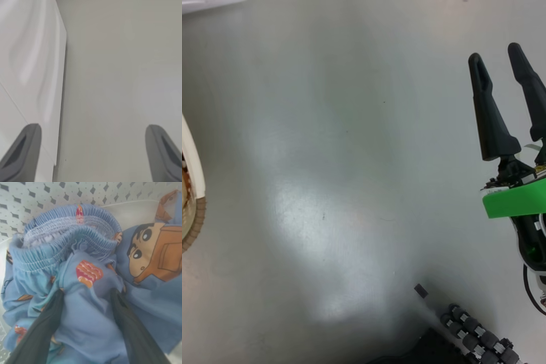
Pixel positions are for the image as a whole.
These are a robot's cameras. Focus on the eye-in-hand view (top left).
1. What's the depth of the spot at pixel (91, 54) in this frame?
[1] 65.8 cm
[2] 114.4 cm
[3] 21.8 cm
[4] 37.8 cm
[1]
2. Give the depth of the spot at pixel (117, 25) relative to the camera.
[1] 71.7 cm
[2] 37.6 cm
[1]
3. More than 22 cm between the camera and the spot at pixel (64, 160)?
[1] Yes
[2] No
[1]
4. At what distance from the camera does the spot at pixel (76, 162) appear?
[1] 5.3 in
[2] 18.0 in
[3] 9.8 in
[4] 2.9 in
[2]
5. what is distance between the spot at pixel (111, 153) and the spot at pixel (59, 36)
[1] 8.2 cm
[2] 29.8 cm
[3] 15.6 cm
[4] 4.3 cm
[2]
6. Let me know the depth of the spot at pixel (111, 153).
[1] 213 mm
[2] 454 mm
[2]
